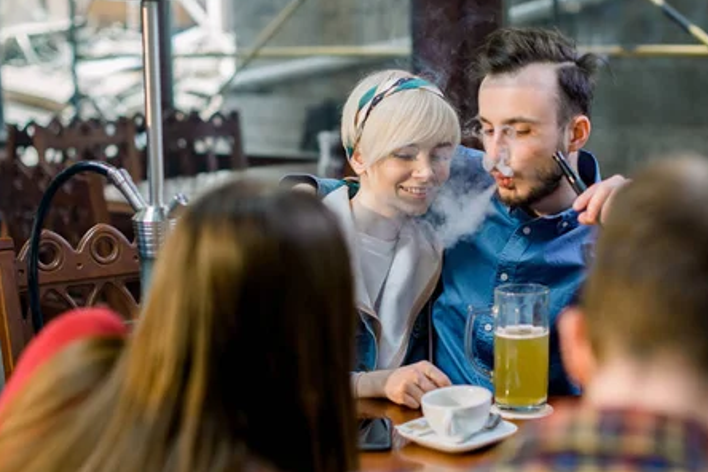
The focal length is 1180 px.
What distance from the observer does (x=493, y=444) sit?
1746 mm

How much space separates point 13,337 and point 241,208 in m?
1.19

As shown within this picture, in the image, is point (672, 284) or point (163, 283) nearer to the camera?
point (672, 284)

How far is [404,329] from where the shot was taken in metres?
2.18

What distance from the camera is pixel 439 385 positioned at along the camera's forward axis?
1936 mm

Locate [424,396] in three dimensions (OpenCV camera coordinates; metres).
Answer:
(0.11, 0.24, 1.78)

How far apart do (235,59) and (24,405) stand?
6.38 m

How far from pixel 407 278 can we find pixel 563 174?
37cm

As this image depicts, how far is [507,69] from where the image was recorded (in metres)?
2.27

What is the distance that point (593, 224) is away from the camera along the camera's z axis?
201 cm

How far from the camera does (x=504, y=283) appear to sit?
218cm

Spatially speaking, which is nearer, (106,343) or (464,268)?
(106,343)

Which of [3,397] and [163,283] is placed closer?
[163,283]

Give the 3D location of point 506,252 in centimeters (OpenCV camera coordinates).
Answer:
(28, 3, 219)

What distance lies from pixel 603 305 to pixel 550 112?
1413 millimetres

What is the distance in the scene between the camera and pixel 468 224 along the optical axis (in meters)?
2.26

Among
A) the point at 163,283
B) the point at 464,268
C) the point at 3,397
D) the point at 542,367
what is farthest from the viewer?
the point at 464,268

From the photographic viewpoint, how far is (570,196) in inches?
89.5

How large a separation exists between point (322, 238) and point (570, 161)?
1.34 meters

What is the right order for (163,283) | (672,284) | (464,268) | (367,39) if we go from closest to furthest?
1. (672,284)
2. (163,283)
3. (464,268)
4. (367,39)

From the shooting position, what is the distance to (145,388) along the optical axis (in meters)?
1.00

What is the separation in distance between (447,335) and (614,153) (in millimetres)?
4018

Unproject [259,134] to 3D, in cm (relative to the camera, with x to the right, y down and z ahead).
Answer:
(-57, -61, 714)
